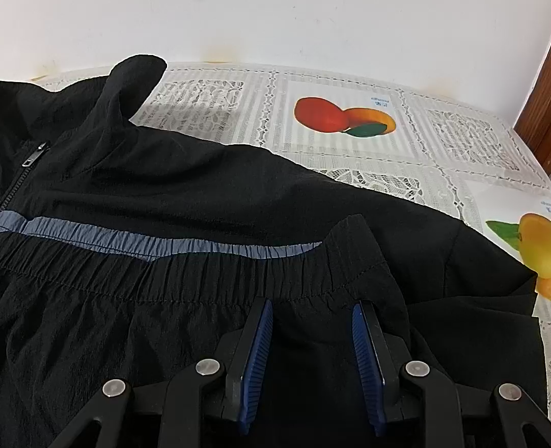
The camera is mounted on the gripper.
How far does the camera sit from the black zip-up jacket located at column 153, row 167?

The black zip-up jacket located at column 153, row 167 sits about 15.7 centimetres away.

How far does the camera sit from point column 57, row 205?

Point column 57, row 205 sits about 14.5 centimetres away.

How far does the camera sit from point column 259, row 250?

Point column 259, row 250 sits about 13.6 centimetres away.

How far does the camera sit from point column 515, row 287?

Point column 515, row 287 sits about 11.2 centimetres away.

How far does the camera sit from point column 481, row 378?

Point column 481, row 378 sits about 9.0 centimetres away.

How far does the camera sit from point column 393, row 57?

Point column 393, row 57 sits about 28.8 centimetres away.

